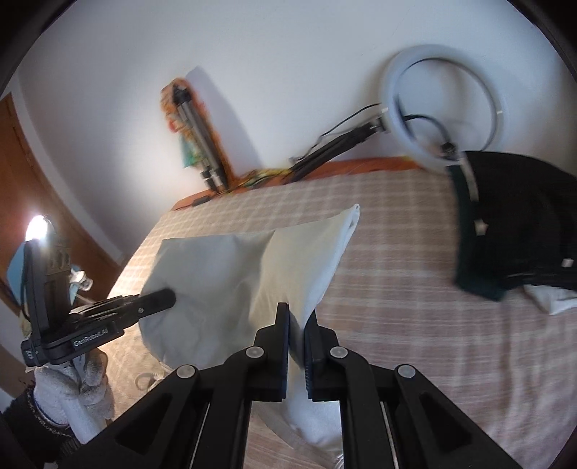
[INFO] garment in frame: yes
